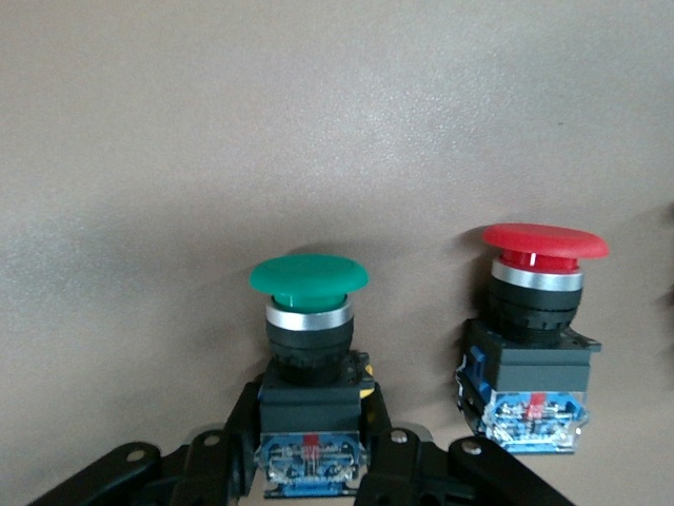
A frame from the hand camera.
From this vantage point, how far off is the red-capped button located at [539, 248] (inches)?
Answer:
I'd estimate 4.8 in.
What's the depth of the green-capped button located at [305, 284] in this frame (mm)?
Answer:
Somewhere near 121 mm.
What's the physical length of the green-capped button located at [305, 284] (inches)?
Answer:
It's 1.4 in long.
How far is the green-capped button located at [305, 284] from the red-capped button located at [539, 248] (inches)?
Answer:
approx 2.8 in
